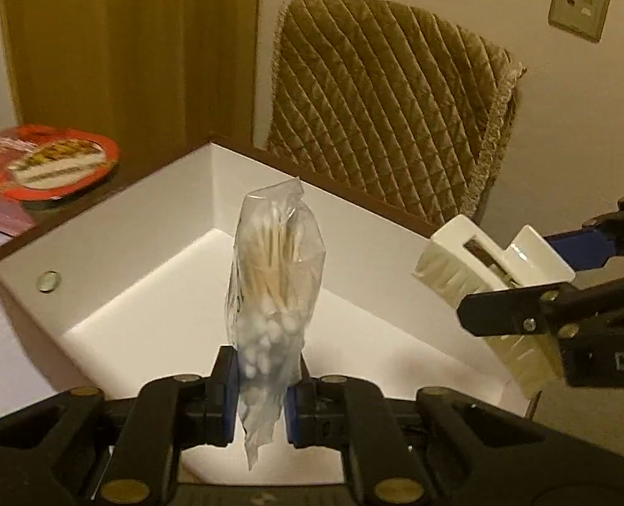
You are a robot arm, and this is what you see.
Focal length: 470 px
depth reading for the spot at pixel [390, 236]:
36.8 centimetres
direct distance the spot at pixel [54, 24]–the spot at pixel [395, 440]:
61.0 centimetres
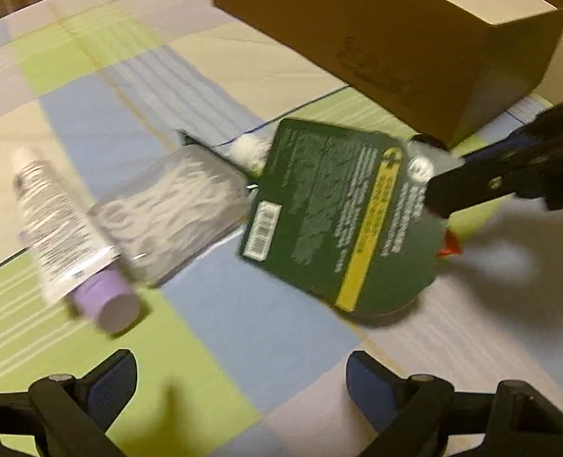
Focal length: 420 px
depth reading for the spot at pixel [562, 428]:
6.7 centimetres
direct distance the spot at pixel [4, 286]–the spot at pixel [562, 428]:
27.8 centimetres
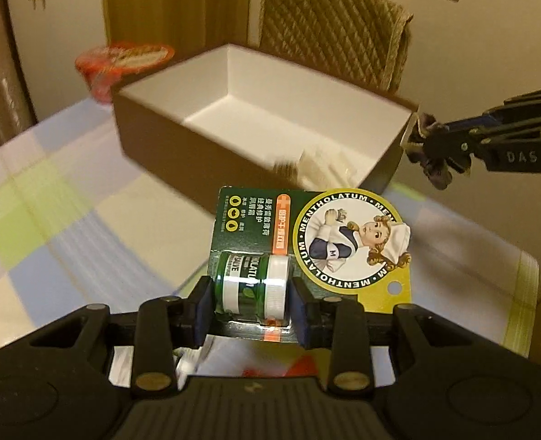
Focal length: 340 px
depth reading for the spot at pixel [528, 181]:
75.1 centimetres
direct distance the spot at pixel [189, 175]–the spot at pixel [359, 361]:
34.7 centimetres
